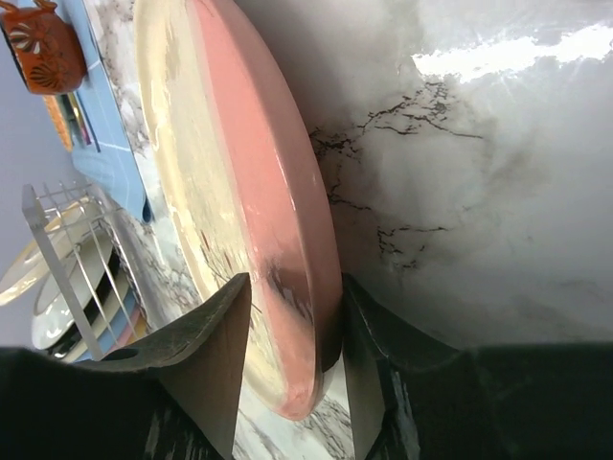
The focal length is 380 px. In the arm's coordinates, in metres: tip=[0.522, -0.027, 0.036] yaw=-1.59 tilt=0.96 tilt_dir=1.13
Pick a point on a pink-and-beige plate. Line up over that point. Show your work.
Pink-and-beige plate: at (243, 186)
Spot straight below the gripper: (293, 281)
Offset right in the image ≈ -0.039 m
Offset up in the image ≈ 0.026 m
Image right, in the arm's axes = (cos(yaw), sin(yaw)) = (cos(-1.59), sin(-1.59)) = (-0.019, -1.000)
Image up, in the arm's axes = (-sin(yaw), cos(yaw)) = (1.000, -0.019)
Move = offset right × image right + offset up × image up = -0.039 × (-0.019, -1.000) + 0.026 × (1.000, -0.019) = (0.027, 0.039) m
Target = tip + move = (0.522, -0.027) + (0.027, 0.039) = (0.549, 0.012) m
Distance to move = √(0.027² + 0.039²) = 0.047 m
Lined up before moving (within 0.02 m)? 0.047 ≥ 0.02, so no
